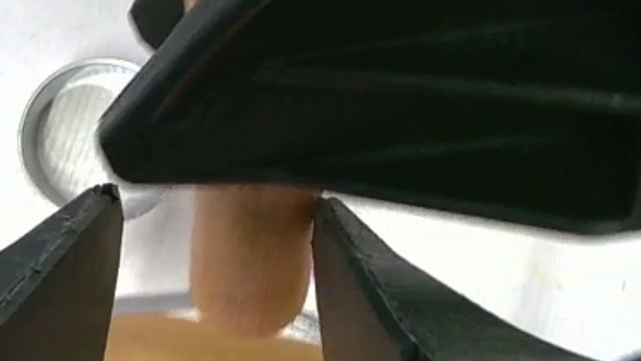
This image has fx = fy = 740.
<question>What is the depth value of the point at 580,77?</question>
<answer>Looking through the camera, the point at 580,77 is about 9.3 centimetres away.</answer>
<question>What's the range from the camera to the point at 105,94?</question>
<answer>In camera coordinates, the point at 105,94 has a depth of 33.5 centimetres.</answer>
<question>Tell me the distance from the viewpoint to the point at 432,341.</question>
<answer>Seen from the camera, the point at 432,341 lies at a depth of 8.0 centimetres.</answer>
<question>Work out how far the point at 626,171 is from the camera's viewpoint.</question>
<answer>From where the picture was taken, the point at 626,171 is about 10.2 centimetres away.</answer>
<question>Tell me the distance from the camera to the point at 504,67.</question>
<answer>The point at 504,67 sits 9.6 centimetres from the camera.</answer>
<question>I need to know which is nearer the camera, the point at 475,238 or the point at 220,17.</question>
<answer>The nearer to the camera, of the point at 475,238 and the point at 220,17, is the point at 220,17.</answer>
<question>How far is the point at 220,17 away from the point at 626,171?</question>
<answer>A straight line from the point at 220,17 to the point at 626,171 would be 5.7 centimetres long.</answer>
